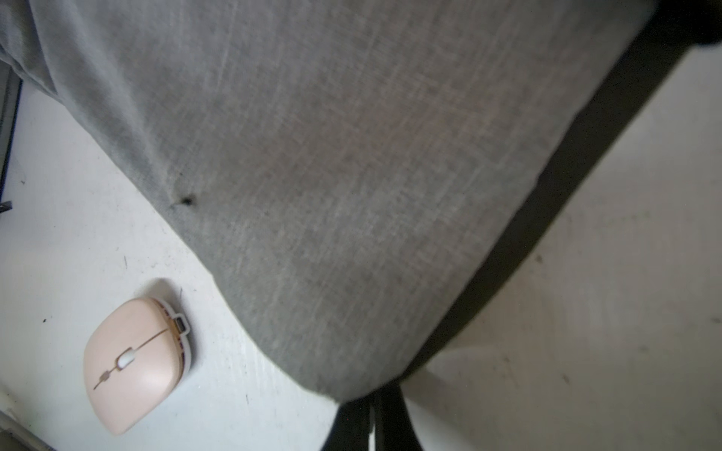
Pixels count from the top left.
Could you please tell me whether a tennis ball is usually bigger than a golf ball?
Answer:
Yes, a tennis ball is usually bigger than a golf ball.
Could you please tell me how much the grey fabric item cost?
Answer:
Sorry, I can't tell.
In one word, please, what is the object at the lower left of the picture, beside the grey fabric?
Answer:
Mouse
Please estimate how far the spot at (592, 341) lies from the pink mouse at (137, 363).
Answer:
The distance is about 21.2 cm.
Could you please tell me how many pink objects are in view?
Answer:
Just one.
